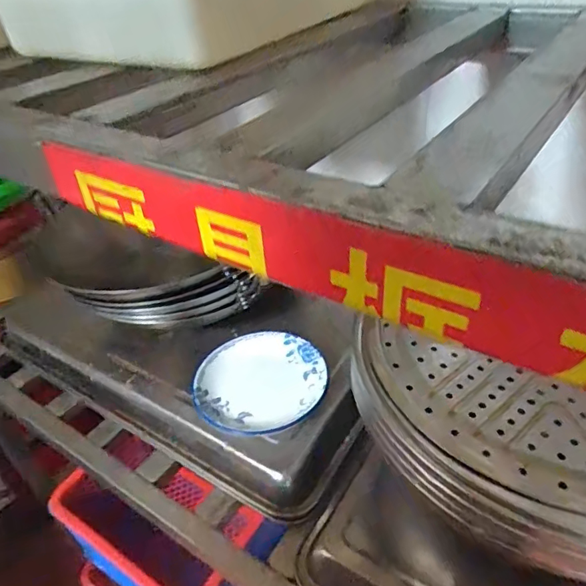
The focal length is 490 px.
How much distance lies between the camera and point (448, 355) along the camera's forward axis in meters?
0.43

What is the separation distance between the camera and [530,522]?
324 millimetres

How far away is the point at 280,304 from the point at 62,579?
3.872 ft

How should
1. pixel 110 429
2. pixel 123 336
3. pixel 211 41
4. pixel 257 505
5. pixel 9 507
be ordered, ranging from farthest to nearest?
pixel 9 507 → pixel 123 336 → pixel 110 429 → pixel 257 505 → pixel 211 41

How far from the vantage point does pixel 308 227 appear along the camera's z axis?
188 millimetres

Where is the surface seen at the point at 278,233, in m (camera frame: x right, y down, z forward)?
(-0.006, -0.024, 0.198)

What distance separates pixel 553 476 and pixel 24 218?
856 millimetres

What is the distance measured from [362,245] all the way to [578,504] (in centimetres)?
27.4

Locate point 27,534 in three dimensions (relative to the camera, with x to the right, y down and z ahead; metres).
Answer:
(-0.744, 0.675, 1.373)

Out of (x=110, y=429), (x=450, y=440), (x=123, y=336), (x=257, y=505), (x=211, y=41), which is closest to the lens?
(x=450, y=440)

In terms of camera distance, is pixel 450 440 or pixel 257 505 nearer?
pixel 450 440

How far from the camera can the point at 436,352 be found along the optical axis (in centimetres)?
43.1

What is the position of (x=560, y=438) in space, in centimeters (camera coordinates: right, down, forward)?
(20.0, 10.9, 36.6)

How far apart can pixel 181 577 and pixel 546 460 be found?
781 mm

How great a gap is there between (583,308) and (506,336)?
0.03m

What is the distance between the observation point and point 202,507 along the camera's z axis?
21.74 inches

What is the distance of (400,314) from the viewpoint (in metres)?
0.18

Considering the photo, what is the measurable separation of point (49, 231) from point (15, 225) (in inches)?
2.34

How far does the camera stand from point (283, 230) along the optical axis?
0.20m

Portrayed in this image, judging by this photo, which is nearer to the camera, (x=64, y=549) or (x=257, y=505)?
(x=257, y=505)

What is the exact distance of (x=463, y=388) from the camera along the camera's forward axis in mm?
402

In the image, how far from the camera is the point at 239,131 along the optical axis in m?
0.37
